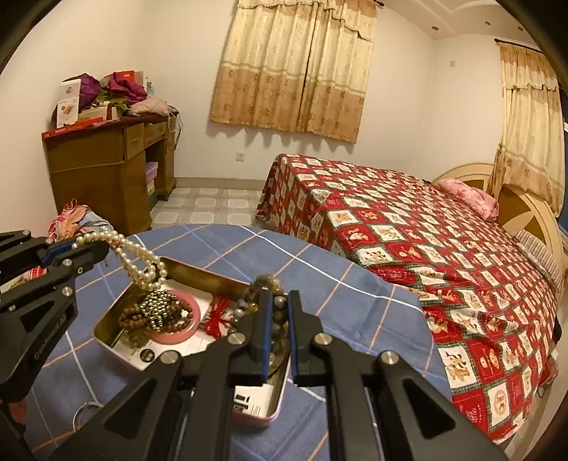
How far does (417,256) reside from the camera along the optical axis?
0.446 meters

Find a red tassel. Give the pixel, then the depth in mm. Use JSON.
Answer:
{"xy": [217, 319], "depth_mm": 250}

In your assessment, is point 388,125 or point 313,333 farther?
point 388,125

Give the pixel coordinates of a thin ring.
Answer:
(87, 410)

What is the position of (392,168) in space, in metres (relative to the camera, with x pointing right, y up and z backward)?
(1.473, 0.943, -2.385)

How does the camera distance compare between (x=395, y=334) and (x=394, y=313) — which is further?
(x=394, y=313)

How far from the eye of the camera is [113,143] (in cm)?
74.0

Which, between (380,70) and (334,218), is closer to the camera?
(334,218)

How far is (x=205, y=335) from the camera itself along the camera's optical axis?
23.1 centimetres

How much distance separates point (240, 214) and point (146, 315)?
5.294 feet

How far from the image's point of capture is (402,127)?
2060 millimetres

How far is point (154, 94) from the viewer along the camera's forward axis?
1.465 meters

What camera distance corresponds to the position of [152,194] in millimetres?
1606

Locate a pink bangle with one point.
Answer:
(192, 326)

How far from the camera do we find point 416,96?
5.947 ft

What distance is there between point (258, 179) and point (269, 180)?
86.6 cm

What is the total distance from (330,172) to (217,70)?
1562 mm

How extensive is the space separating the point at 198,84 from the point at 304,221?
69.51 inches

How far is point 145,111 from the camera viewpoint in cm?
102.4

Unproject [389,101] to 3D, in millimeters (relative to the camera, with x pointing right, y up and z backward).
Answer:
(1290, 1616, -1860)
